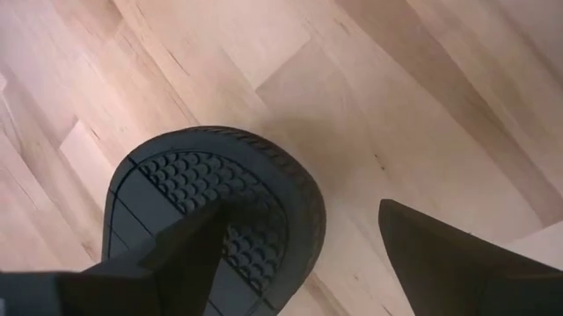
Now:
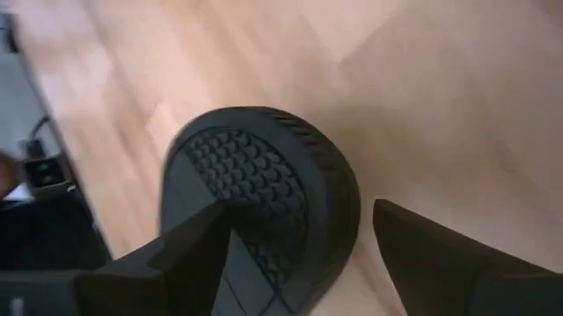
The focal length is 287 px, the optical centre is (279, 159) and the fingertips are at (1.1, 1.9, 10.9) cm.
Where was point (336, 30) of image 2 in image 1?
[252, 59]
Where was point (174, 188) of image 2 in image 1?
[126, 207]
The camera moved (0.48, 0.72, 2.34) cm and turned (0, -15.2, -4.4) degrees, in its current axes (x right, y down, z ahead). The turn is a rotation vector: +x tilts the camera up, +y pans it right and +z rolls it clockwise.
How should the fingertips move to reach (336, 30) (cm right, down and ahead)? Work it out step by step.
In image 1: (252, 59)
Lens distortion: small
Without the rotation = (252, 59) rotated by (0, 15.2, 4.4) degrees = (337, 59)
Shift in y = 59 - 30 = 29 px
Pixels from centre = 59 - 159 = -100 px
Depth = (focal length * move down - pixels from centre * move ahead) / shift = (287 * 0.72 - (-100) * 2.34) / 29 = (206.64 - (-234)) / 29 = 440.64 / 29 = 15.2 cm
Right of the camera = (x - centre x) * depth / focal length = (336 - 279) * 15.2 / 287 = 3.0 cm
Down from the camera = (y - centre y) * depth / focal length = (30 - 159) * 15.2 / 287 = -6.8 cm
Offset = (right, down, depth) - fingertips = (3.0, -6.8, 15.2) - (1.1, 1.9, 10.9) = (1.9, -8.7, 4.3) cm
Between the fingers? no
